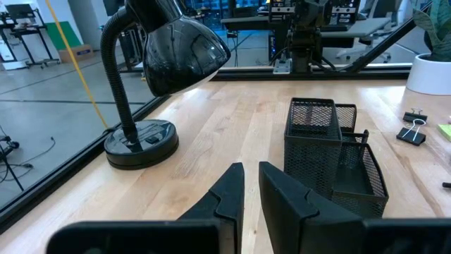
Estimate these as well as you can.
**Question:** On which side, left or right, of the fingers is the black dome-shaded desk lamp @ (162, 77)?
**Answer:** left

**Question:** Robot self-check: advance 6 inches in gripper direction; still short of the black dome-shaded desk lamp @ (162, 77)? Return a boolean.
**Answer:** true

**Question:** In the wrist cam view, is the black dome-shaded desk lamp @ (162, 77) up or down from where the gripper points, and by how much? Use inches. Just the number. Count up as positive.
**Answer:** +0.7

